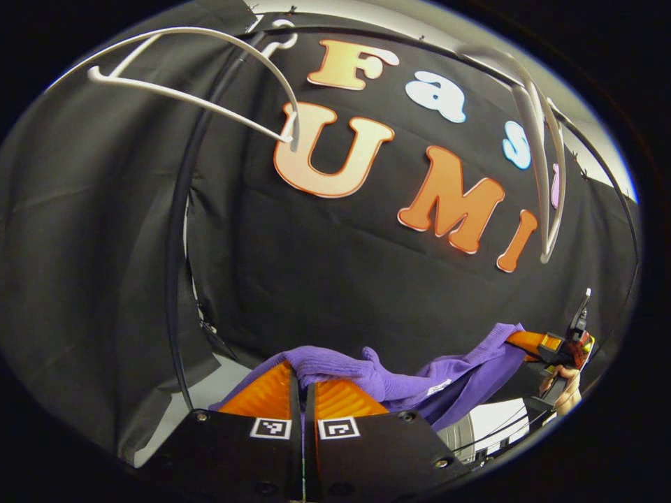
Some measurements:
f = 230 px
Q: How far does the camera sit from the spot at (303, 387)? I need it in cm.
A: 9.7 centimeters
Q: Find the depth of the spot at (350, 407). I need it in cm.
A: 8.0 centimeters
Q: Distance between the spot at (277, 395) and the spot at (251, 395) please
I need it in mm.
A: 12 millimeters
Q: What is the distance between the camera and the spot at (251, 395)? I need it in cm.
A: 7.8 centimeters
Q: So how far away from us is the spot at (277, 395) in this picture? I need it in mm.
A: 83 millimeters
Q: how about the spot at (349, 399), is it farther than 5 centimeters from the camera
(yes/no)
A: yes
